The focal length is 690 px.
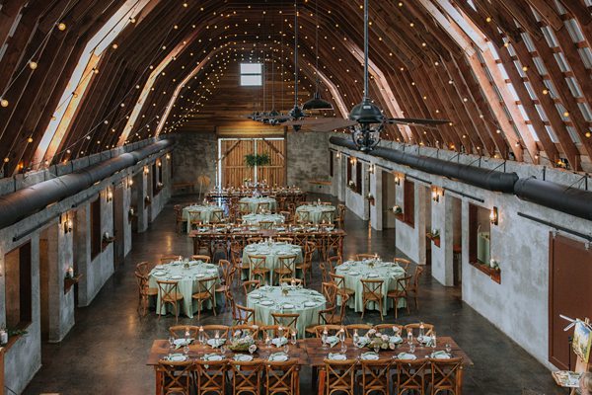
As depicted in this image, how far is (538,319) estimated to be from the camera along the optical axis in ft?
39.1

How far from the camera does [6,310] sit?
11.3 m

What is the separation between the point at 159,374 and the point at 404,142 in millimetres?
13843

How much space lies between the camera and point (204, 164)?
1481 inches

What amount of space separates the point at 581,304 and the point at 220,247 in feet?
42.9

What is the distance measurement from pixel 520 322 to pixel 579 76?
212 inches

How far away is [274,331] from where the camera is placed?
1128cm

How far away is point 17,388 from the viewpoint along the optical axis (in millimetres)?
10188

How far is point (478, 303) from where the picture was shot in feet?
49.0

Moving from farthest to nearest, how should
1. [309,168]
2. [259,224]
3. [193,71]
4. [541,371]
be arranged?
[309,168] → [193,71] → [259,224] → [541,371]

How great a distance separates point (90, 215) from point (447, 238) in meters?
8.80

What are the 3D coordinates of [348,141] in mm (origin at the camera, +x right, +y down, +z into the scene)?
(2104, -2221, 27438)

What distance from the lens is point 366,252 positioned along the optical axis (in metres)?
21.4

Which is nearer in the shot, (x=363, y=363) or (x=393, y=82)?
(x=363, y=363)

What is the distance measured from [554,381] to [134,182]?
59.1 feet

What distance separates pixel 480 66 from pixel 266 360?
6.62 metres

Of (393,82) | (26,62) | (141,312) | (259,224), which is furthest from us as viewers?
(259,224)

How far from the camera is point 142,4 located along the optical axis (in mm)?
12203

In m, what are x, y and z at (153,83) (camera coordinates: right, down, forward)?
(-4.04, -3.23, 19.50)

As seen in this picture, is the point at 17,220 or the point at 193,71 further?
the point at 193,71

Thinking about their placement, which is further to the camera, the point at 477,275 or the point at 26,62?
the point at 477,275

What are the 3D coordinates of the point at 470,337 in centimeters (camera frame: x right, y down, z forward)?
(330, 265, 1305)

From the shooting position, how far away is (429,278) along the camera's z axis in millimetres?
18109
